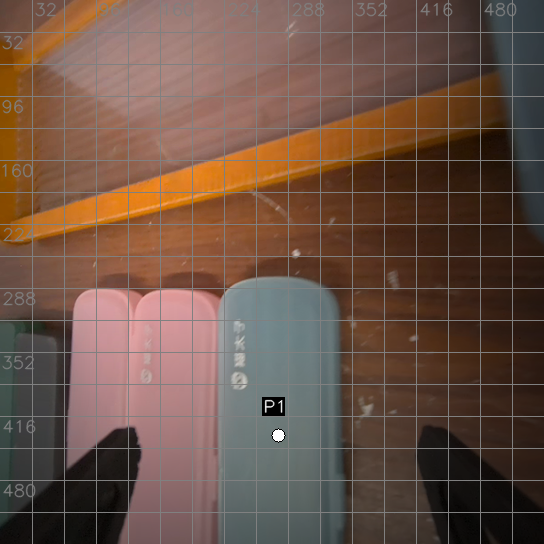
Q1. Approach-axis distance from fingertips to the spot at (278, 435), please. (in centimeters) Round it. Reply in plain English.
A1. Projected onto the approach axis, the distance from the fingertips to the spot at (278, 435) comes to 5 cm.

